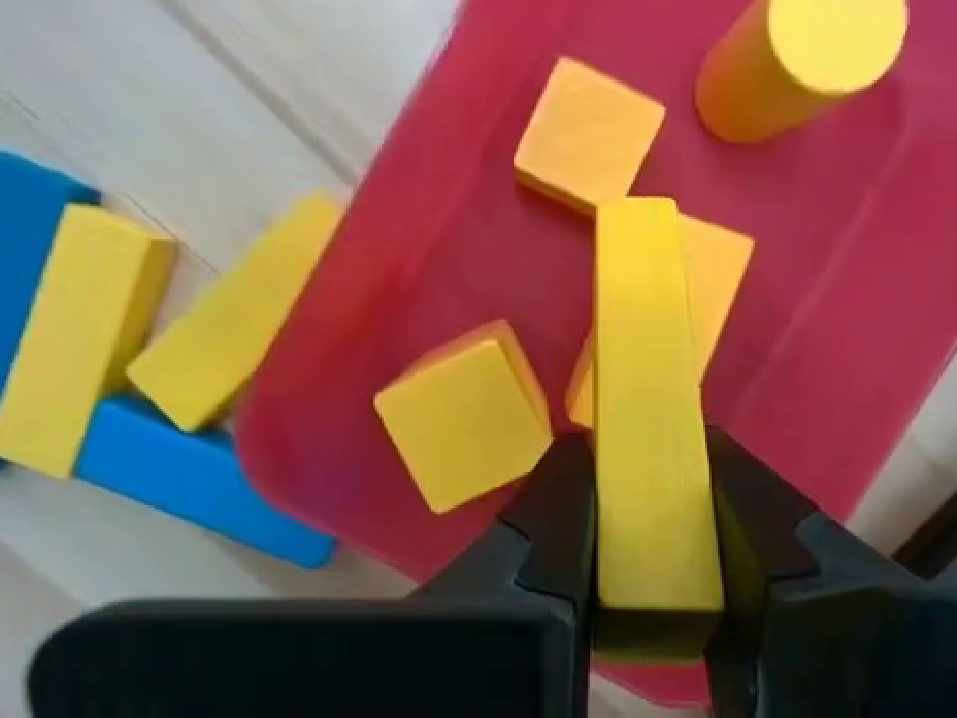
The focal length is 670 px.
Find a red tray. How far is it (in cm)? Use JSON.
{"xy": [892, 201], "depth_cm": 20.0}
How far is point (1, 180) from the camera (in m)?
0.179
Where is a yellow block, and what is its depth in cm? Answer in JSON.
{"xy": [108, 260], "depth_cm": 18.3}
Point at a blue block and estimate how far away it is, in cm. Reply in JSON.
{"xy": [163, 467], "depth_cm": 19.2}
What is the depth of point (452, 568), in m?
0.066
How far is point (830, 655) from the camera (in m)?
0.052
